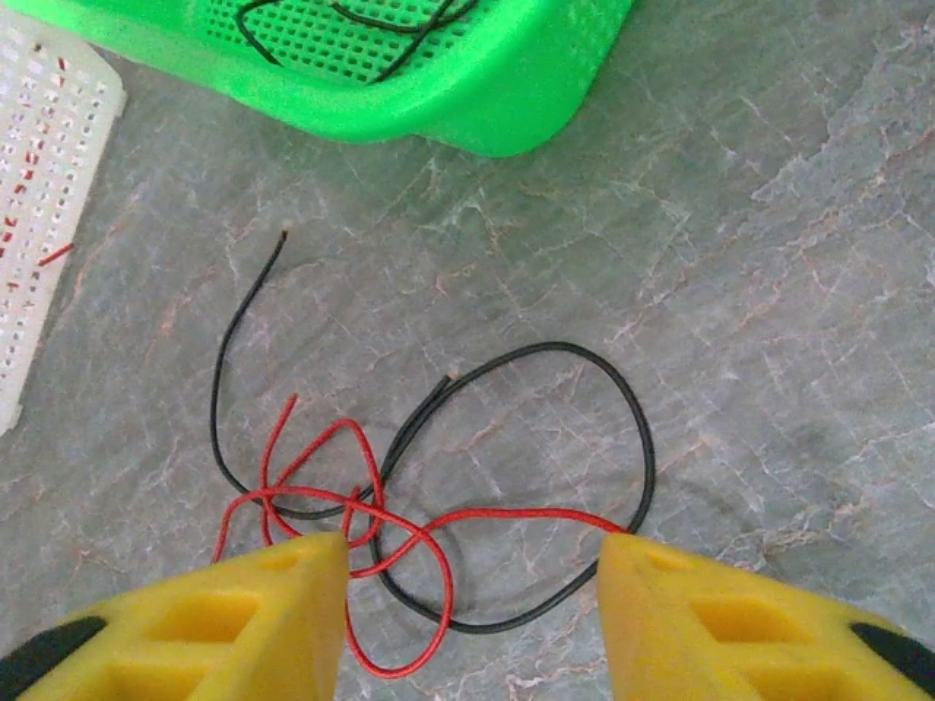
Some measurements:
In the picture, would the white perforated plastic basket located at (60, 91) be moved right or left to get to the green basket located at (494, 81)?
Answer: right
The green basket located at (494, 81) is where the white perforated plastic basket located at (60, 91) needs to go. Does it have to move closer to the camera or farther from the camera?
Answer: closer
